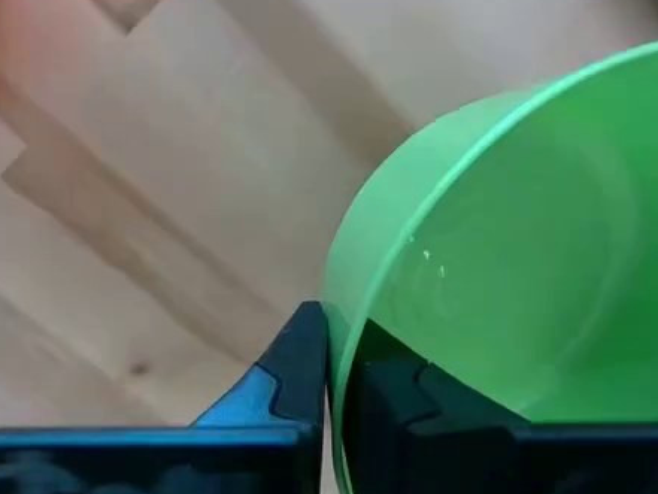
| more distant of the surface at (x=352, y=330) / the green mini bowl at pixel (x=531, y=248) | the green mini bowl at pixel (x=531, y=248) |
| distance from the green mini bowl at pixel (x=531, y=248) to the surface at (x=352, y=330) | 8.3 centimetres |
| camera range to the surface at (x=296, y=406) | 6.2 centimetres |
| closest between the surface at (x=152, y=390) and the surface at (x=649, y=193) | the surface at (x=649, y=193) |
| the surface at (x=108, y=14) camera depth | 13.0 centimetres |
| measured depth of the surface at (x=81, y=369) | 15.7 centimetres |
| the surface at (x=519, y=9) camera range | 15.0 centimetres |
